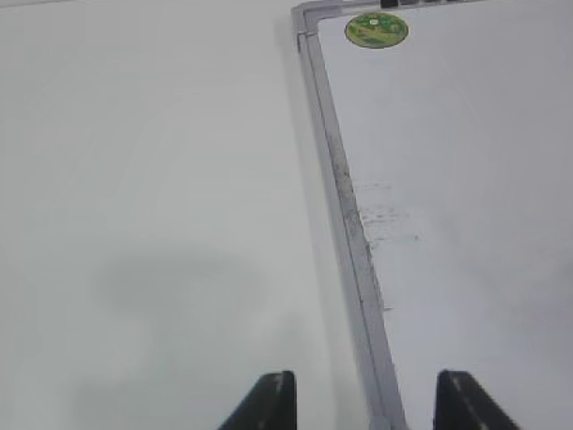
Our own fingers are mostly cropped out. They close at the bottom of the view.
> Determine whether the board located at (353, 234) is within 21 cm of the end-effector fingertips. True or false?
False
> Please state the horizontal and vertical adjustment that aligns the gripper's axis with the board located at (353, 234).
Left 0.4 cm; down 6.2 cm
